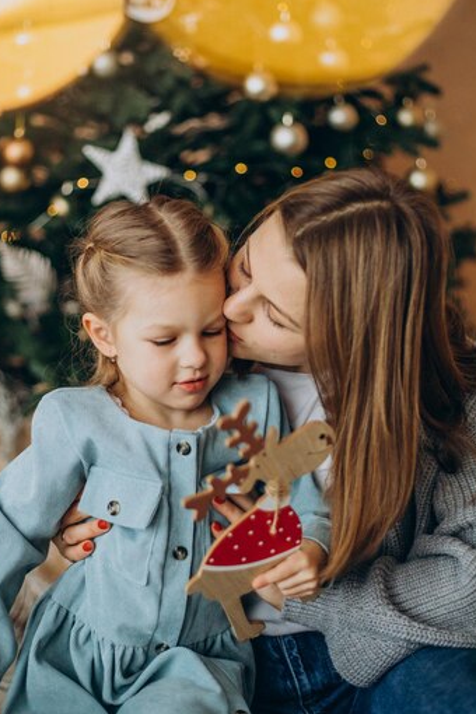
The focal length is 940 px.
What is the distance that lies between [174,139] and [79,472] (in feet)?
4.41

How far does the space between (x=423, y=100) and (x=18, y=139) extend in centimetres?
205

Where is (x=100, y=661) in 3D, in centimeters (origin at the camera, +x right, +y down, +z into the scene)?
(-19, 41, 129)

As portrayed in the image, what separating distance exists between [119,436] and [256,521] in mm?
254

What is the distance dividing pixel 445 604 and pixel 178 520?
37cm

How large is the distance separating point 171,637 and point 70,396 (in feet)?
1.15

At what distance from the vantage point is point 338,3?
9.44 ft

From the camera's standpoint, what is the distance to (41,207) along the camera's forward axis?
2408mm

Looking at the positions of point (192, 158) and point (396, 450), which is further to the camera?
point (192, 158)

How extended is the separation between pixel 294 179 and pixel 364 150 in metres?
0.21

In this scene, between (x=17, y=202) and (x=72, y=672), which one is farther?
(x=17, y=202)

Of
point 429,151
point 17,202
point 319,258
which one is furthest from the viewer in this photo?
point 429,151

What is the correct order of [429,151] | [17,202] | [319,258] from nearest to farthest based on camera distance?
[319,258] < [17,202] < [429,151]

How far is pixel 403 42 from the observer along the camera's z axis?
354 centimetres

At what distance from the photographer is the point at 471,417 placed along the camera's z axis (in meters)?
1.37

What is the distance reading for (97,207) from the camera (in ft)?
7.33

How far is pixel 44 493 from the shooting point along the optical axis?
4.19 feet

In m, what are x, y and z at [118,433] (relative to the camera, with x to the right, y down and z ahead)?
(-0.16, 0.10, 1.29)

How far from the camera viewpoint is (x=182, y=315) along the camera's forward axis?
122 centimetres

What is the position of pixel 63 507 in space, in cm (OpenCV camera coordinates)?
(-24, 21, 130)

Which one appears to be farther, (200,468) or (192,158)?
(192,158)

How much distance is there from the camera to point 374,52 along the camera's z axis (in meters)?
3.23

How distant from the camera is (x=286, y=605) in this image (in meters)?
1.34
